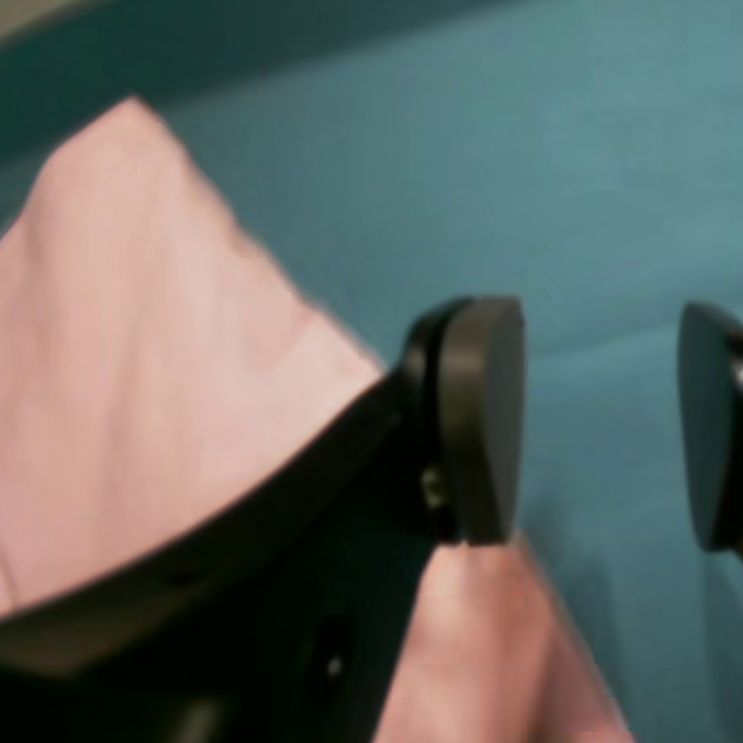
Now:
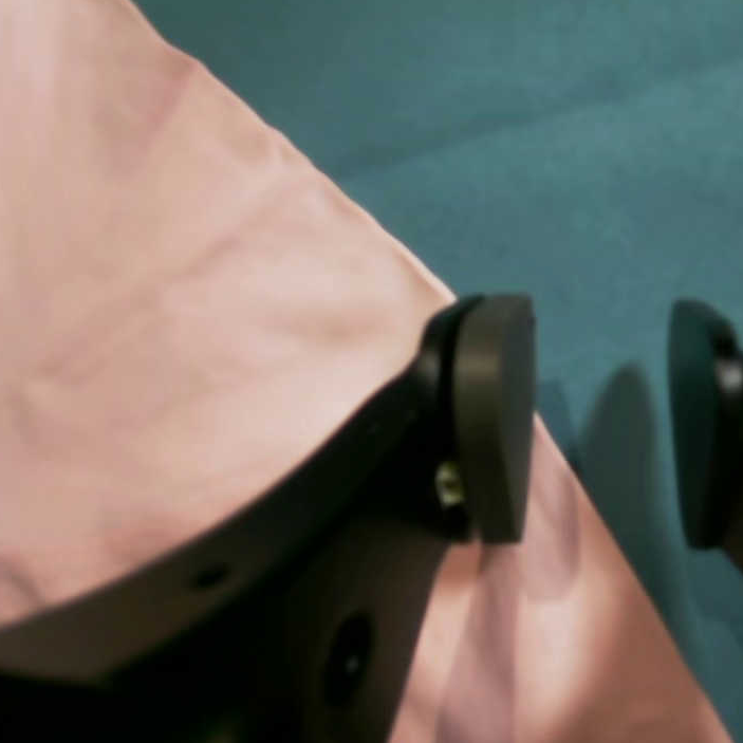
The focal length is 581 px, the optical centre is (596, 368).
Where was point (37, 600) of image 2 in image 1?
hidden
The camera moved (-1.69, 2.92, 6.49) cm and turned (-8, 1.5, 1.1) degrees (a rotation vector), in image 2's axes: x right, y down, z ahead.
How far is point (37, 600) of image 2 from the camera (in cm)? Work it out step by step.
Same point in image 1: hidden, so can't triangulate
Depth ≈ 14.3 cm
